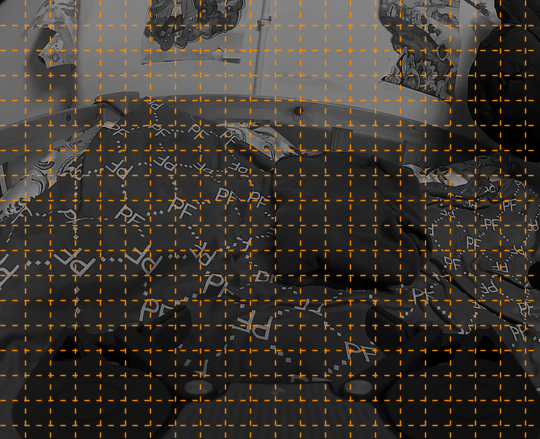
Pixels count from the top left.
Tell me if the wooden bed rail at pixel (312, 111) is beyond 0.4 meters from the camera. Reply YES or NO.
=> YES.
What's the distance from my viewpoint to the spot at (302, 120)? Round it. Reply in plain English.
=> Looking through the camera, the spot at (302, 120) is about 0.57 meters away.
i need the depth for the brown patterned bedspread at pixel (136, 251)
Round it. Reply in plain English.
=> The distance from the camera to the brown patterned bedspread at pixel (136, 251) is 0.24 meters.
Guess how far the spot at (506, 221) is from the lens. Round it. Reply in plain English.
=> In this image, the depth of the spot at (506, 221) is roughly 0.37 meters.
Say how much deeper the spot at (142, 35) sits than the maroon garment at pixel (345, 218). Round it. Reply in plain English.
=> Along the optical axis, the spot at (142, 35) is offset behind the maroon garment at pixel (345, 218) by 0.21 meters.
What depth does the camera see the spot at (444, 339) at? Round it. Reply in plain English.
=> The spot at (444, 339) sits 0.08 meters from the camera.
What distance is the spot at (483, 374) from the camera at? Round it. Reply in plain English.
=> The estimated depth of the spot at (483, 374) from the camera is 0.05 meters.
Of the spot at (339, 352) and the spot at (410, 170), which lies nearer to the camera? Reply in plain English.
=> Checking the spot at (339, 352) against the spot at (410, 170), the one with less depth is the spot at (339, 352).
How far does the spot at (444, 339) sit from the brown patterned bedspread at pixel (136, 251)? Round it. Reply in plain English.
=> The distance of the brown patterned bedspread at pixel (136, 251) from the spot at (444, 339) is about 0.25 meters.
